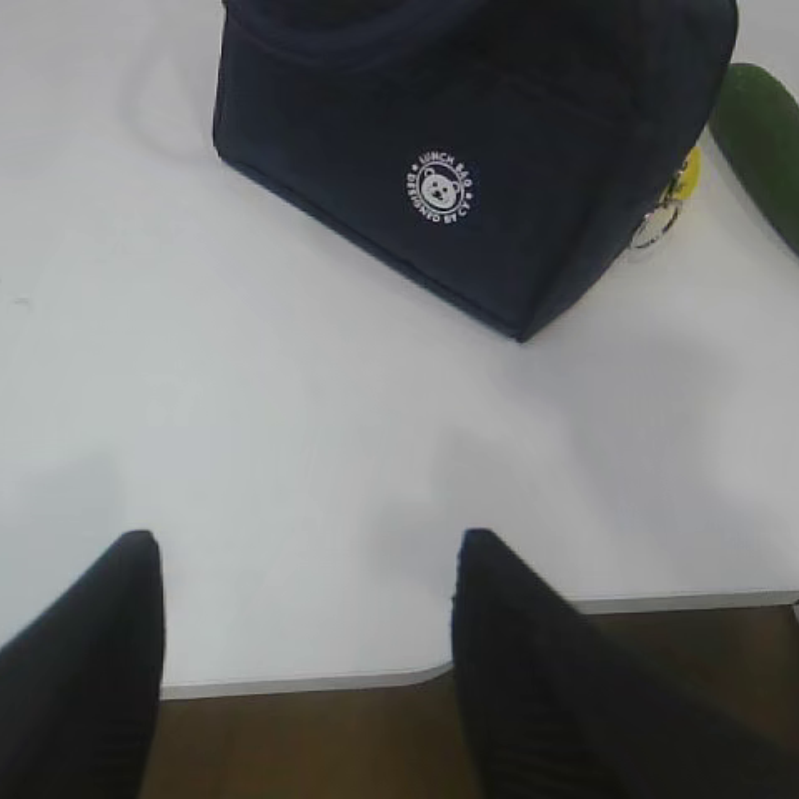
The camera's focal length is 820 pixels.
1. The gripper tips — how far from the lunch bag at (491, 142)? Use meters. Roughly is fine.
0.25
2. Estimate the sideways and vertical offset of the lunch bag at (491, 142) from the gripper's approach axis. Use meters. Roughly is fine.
right by 0.07, then up by 0.04
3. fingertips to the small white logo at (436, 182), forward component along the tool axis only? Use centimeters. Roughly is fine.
26
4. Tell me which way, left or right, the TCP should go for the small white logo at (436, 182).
right
